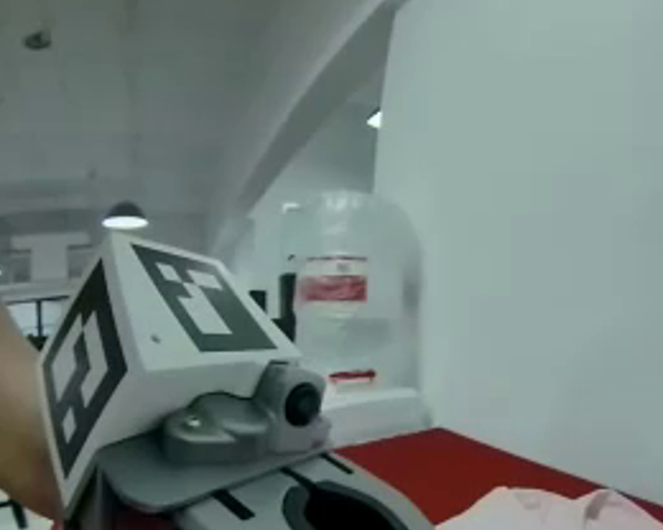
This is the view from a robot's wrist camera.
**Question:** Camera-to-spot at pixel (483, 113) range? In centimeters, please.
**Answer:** 86.1

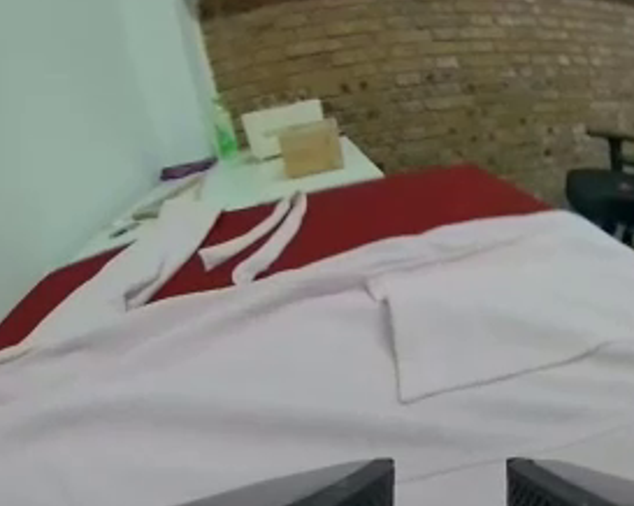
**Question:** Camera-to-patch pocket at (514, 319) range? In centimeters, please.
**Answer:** 19.5

